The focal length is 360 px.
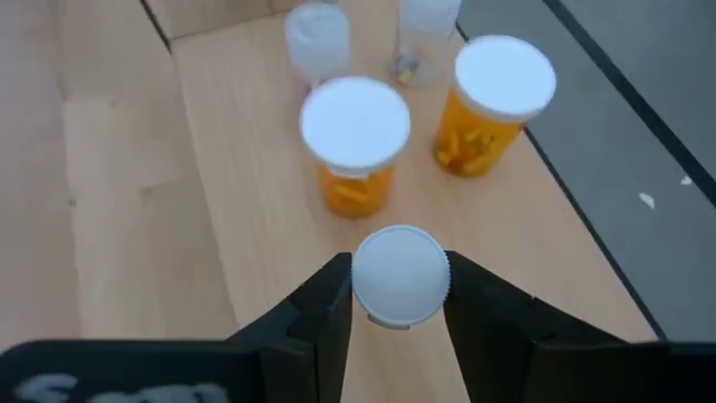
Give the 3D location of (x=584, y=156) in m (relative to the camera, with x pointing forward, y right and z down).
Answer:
(1.247, 0.784, -0.162)

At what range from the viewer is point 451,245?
19.6 centimetres

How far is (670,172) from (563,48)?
61.6cm

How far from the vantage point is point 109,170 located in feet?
0.851

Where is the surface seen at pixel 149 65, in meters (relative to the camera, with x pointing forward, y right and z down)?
(0.298, -0.175, -0.114)

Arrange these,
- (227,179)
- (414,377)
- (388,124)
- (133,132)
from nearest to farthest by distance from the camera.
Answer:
1. (388,124)
2. (414,377)
3. (227,179)
4. (133,132)

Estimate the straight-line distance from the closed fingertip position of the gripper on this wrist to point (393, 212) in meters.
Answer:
0.095

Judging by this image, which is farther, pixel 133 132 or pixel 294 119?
pixel 133 132

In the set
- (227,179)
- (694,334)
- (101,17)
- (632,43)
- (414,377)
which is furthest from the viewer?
(632,43)

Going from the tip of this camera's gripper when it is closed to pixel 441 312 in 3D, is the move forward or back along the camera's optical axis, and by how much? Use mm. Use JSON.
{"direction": "forward", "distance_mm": 72}

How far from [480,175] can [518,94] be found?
2.57 inches

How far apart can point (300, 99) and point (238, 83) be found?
0.158 feet

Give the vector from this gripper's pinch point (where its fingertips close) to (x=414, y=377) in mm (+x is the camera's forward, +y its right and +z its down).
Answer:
(61, 16, 64)

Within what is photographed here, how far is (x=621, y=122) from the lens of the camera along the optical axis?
1308 millimetres

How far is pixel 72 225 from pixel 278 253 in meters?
0.160

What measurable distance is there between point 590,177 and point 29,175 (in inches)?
55.10

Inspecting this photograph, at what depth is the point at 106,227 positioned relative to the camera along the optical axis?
243mm

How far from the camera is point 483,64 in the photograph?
16.1 centimetres

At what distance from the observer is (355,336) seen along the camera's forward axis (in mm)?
177

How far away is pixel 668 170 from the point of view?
123.3 centimetres

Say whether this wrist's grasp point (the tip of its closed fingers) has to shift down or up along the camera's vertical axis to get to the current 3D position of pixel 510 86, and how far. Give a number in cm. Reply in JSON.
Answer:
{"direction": "up", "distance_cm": 6.9}

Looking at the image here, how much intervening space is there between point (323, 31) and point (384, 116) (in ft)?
0.204

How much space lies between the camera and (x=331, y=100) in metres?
0.151

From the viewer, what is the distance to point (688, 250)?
1.118 metres

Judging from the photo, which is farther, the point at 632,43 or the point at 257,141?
the point at 632,43

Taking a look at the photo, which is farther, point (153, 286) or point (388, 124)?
point (153, 286)

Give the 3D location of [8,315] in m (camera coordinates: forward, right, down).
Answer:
(0.219, -0.215, 0.069)
